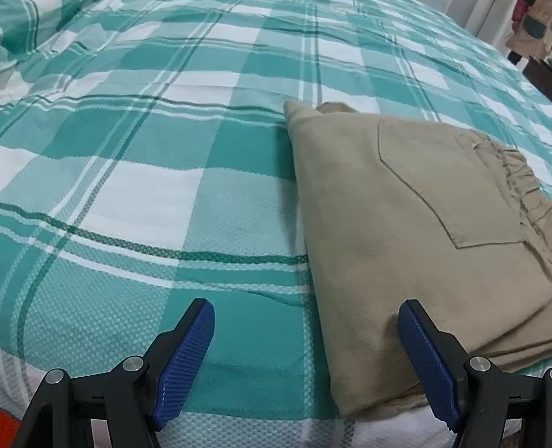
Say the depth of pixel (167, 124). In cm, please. 25.1 cm.
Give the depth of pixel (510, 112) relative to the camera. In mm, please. 449 mm.
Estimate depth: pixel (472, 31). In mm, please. 1693 mm.
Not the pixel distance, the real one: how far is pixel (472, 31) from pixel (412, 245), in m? 2.732 m.
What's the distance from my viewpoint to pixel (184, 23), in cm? 41.4 cm.
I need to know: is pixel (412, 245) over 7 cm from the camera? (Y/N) Y.
